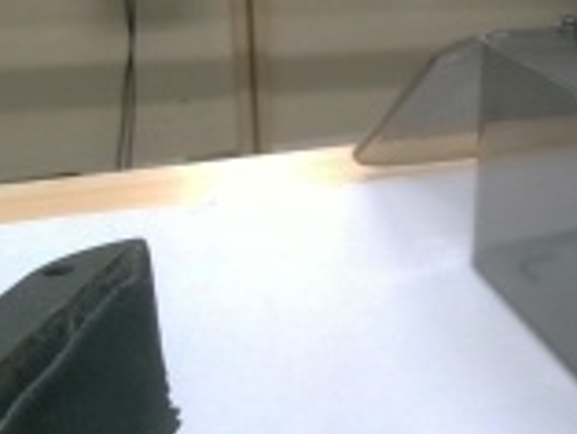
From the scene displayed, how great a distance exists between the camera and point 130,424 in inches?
3.54

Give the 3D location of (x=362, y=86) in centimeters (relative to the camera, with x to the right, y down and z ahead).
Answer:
(15.2, -26.4, 161.9)

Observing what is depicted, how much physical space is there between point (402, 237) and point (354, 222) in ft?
0.083

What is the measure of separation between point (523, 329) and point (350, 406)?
0.077 metres

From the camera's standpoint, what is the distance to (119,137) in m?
1.497

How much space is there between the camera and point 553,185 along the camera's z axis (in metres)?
0.259

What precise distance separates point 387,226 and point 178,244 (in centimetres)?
9.3

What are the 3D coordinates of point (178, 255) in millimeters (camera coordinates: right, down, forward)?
(-44, 16, 352)

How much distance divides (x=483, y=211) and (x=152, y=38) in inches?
47.49

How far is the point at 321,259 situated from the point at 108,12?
1.150 meters

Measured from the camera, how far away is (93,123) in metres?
1.472

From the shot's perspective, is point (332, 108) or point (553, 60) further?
point (332, 108)

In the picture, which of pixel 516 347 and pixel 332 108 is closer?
pixel 516 347

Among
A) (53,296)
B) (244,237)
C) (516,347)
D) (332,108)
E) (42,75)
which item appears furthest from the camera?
(332,108)

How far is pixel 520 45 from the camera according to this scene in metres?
0.316

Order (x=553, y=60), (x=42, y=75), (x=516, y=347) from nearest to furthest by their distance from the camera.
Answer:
(x=516, y=347) < (x=553, y=60) < (x=42, y=75)

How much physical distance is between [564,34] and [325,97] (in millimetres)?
1300

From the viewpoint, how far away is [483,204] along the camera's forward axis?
0.313 m

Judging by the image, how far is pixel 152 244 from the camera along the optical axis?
361 millimetres

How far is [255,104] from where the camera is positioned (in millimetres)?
1567

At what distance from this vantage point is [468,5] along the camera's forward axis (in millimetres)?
1596

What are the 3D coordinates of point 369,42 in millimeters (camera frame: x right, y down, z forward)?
(163, -344, 1576)

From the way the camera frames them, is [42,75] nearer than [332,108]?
Yes
